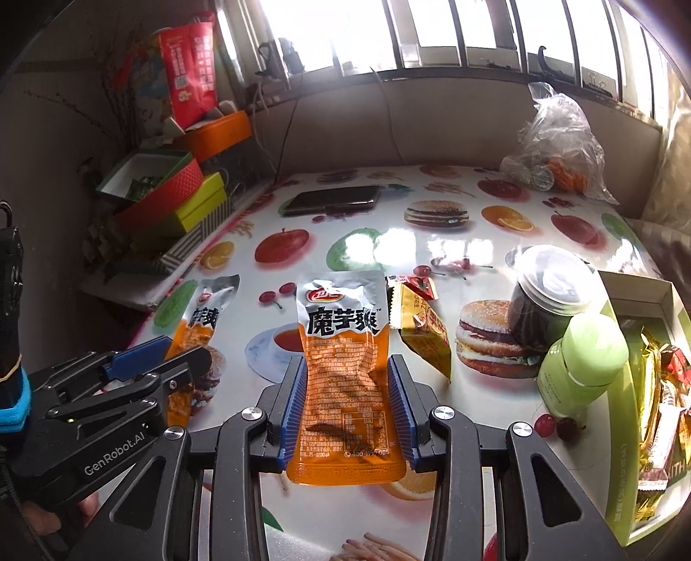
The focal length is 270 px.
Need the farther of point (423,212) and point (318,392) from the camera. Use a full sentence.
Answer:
Between point (423,212) and point (318,392), the one lying at greater depth is point (423,212).
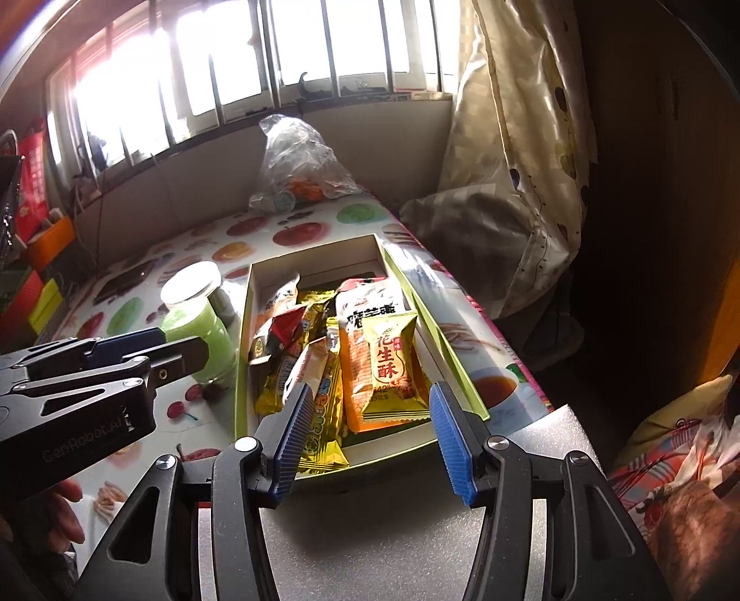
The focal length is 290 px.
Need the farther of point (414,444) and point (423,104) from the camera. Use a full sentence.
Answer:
Between point (414,444) and point (423,104), the one lying at greater depth is point (423,104).
